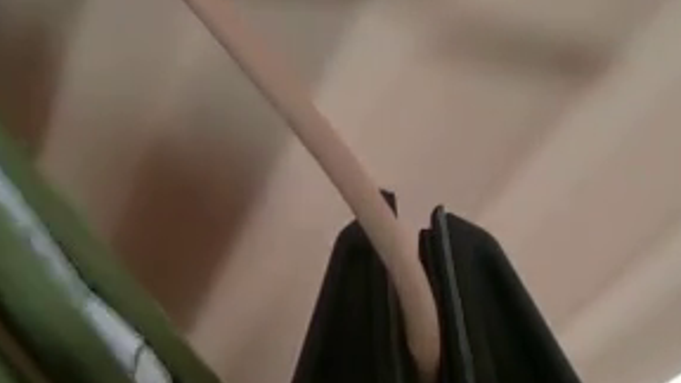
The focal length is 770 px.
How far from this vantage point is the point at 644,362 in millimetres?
963

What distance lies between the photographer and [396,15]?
0.469 meters

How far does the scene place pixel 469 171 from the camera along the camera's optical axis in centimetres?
60.8

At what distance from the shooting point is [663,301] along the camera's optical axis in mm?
857

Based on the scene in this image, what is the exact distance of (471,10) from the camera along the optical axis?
1.580 feet

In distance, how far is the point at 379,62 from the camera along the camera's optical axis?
1.624 feet

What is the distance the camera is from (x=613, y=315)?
0.860 meters

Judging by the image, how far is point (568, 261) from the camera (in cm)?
75.1

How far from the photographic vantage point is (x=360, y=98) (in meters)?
0.515

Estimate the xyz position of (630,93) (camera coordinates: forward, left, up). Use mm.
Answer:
(578, -218, 73)

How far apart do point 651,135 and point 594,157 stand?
0.048 metres

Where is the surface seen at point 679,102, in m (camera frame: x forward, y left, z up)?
(0.600, -0.266, 0.069)

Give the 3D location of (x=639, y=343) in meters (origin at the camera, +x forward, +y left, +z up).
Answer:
(0.929, -0.375, -0.191)
